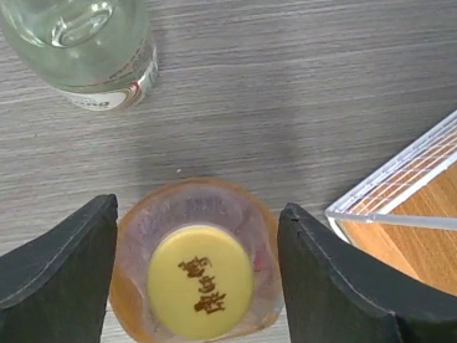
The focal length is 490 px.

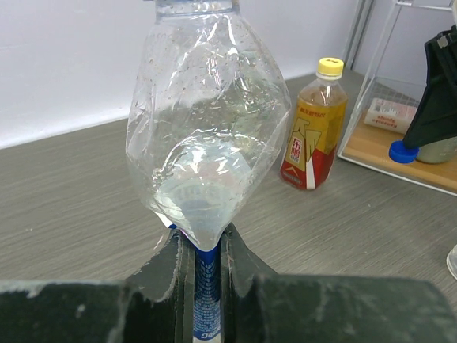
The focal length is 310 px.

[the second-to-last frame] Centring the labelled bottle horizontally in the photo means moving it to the right.
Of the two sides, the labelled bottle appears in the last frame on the right.
